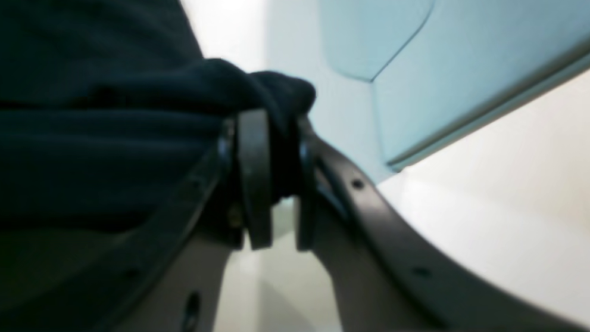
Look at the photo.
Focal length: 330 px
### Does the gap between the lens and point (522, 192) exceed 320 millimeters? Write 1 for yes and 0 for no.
1

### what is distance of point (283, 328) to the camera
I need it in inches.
9.5 inches

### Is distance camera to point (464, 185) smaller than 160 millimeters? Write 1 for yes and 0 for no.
0

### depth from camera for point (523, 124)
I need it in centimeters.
47.9 centimeters

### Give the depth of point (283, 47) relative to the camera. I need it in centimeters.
34.5 centimeters

